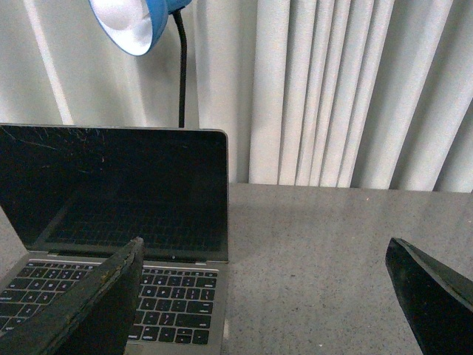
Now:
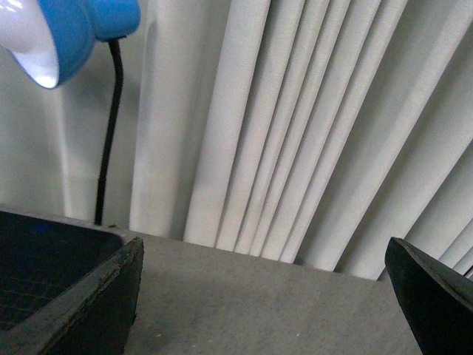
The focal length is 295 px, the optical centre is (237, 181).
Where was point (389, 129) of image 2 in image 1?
[420, 37]
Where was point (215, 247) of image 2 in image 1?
[279, 180]
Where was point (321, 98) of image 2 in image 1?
[352, 23]
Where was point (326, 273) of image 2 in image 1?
[382, 190]
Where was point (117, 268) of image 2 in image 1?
on the gripper
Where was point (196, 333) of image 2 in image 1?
[280, 240]
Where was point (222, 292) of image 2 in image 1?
[292, 212]
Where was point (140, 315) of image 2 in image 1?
[232, 233]
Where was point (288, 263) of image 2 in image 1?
[345, 187]
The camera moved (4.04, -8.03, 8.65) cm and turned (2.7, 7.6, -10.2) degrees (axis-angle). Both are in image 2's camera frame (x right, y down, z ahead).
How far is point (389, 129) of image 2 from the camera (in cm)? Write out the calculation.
Match in image 1: (420, 37)
Lens distortion: small
Without the rotation = (420, 37) rotated by (-2.7, -7.6, 10.2) degrees = (386, 91)
Parallax in y = 91 - 129 = -38 px
Pixels from centre = 91 - 181 = -90 px
Depth = (focal length * move down - pixels from centre * move ahead) / parallax = (295 * (-8.03) - (-90) * 8.65) / (-38) = (-2368.85 - (-778.5)) / (-38) = -1590.35 / (-38) = 41.9 cm
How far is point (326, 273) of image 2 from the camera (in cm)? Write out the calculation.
Match in image 1: (382, 190)
Lens distortion: small
Without the rotation = (382, 190) rotated by (-2.7, -7.6, 10.2) degrees = (332, 224)
Parallax in y = 224 - 273 = -49 px
Pixels from centre = 224 - 181 = 43 px
Depth = (focal length * move down - pixels from centre * move ahead) / parallax = (295 * (-8.03) - 43 * 8.65) / (-49) = (-2368.85 - 371.95) / (-49) = -2740.8 / (-49) = 55.9 cm
